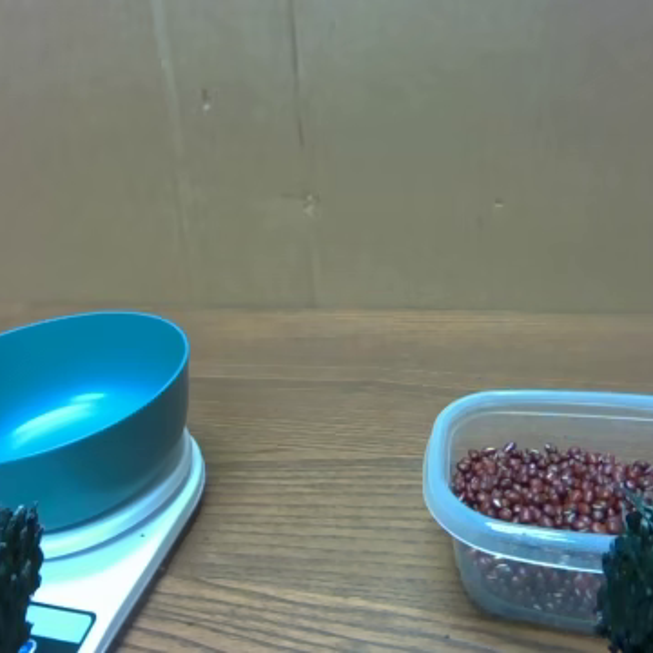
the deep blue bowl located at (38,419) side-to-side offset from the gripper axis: left by 203 millimetres
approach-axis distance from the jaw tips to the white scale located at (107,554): 163 millimetres
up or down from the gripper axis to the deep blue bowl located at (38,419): down
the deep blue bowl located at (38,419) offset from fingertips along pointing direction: 266 millimetres
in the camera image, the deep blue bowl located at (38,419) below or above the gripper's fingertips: above
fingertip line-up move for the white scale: left by 121 millimetres, down by 173 millimetres
